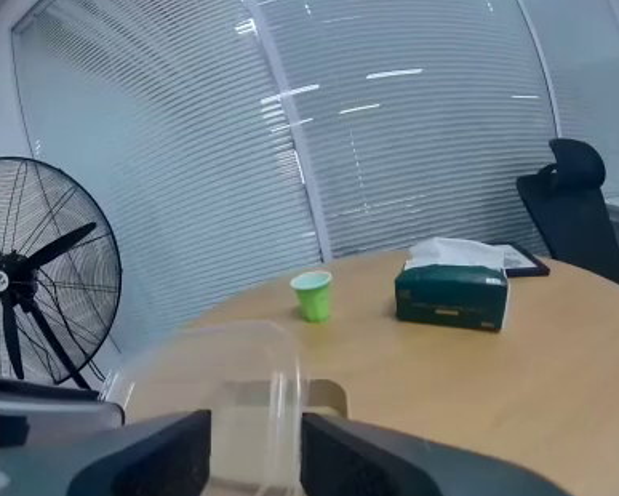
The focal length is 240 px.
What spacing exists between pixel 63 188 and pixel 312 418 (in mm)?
907

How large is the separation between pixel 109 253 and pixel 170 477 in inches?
32.68

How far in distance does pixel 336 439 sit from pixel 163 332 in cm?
107.9

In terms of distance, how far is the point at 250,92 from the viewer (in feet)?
2.36

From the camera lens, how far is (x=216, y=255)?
0.83 m

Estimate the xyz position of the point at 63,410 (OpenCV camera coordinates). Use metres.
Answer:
(-0.123, 0.078, 0.064)

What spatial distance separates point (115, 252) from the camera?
63.1 cm

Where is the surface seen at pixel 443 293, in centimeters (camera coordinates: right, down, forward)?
(19.3, 5.8, 33.3)

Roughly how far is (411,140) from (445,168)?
0.15 meters

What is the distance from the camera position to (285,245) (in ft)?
2.74

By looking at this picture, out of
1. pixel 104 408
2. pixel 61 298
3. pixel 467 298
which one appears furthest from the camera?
pixel 61 298

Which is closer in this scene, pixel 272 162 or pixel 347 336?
pixel 347 336

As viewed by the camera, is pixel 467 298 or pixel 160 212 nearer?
pixel 467 298

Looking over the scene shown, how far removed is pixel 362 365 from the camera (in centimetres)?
30.0

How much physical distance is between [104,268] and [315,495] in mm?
858

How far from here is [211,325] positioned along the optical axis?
489mm

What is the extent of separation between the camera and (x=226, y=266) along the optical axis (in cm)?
83.7

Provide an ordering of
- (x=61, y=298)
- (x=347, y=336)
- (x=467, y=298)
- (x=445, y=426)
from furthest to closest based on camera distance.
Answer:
(x=61, y=298), (x=347, y=336), (x=467, y=298), (x=445, y=426)

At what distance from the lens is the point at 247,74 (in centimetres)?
70.6

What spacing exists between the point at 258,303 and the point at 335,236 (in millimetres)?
380

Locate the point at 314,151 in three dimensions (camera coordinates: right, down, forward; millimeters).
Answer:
(21, -305, 772)

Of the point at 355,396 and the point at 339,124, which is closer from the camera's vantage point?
the point at 355,396

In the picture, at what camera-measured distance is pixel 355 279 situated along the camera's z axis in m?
0.59
